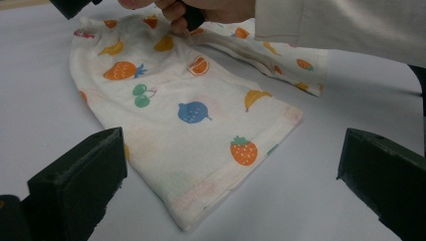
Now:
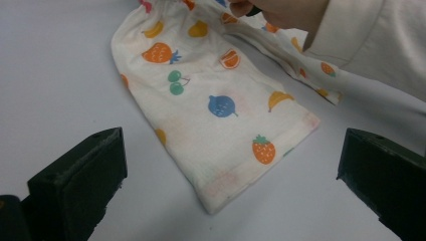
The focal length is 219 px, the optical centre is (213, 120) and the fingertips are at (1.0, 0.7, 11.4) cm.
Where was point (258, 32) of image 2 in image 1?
[227, 39]
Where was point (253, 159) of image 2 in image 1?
[233, 162]
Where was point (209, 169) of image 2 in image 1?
[180, 179]
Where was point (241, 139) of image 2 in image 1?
[217, 142]
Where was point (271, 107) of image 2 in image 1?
[248, 107]
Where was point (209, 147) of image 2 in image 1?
[180, 155]
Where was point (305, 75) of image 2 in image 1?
[281, 72]
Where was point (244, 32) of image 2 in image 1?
[212, 40]
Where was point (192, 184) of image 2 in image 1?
[161, 198]
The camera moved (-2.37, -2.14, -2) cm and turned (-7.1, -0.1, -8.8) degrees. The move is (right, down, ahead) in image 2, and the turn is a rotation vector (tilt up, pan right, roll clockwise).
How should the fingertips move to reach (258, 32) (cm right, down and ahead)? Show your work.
In image 1: (227, 39)
Lens distortion: small
Corrected for the turn = (227, 39) rotated by (7.1, 0.1, 8.8) degrees = (243, 10)
Shift in y = 10 - 32 = -22 px
Pixels from centre = 10 - 120 = -110 px
Depth = (focal length * move down - pixels from centre * move ahead) / shift = (219 * (-2.14) - (-110) * (-2)) / (-22) = (-468.66 - 220) / (-22) = -688.66 / (-22) = 31.3 cm
Right of the camera: about 6.6 cm
Down from the camera: about -12.7 cm
Offset = (right, down, depth) - fingertips = (6.6, -12.7, 31.3) - (1.0, 0.7, 11.4) = (5.6, -13.4, 19.9) cm
Between the fingers? no
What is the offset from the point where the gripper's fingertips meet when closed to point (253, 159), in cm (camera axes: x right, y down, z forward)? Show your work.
In image 1: (233, 162)
Lens distortion: small
Corrected for the turn = (233, 162) rotated by (7.1, 0.1, 8.8) degrees = (229, 137)
Shift in x = 229 - 253 = -24 px
Pixels from centre = 229 - 213 = 16 px
Depth = (focal length * move right - pixels from centre * move ahead) / shift = (219 * (-2.37) - 16 * (-2)) / (-24) = (-519.03 - (-32)) / (-24) = -487.03 / (-24) = 20.3 cm
Right of the camera = (x - centre x) * depth / focal length = (253 - 213) * 20.3 / 219 = 3.7 cm
Down from the camera = (y - centre y) * depth / focal length = (159 - 120) * 20.3 / 219 = 3.6 cm
Offset = (right, down, depth) - fingertips = (3.7, 3.6, 20.3) - (1.0, 0.7, 11.4) = (2.7, 2.9, 8.9) cm
Between the fingers? no
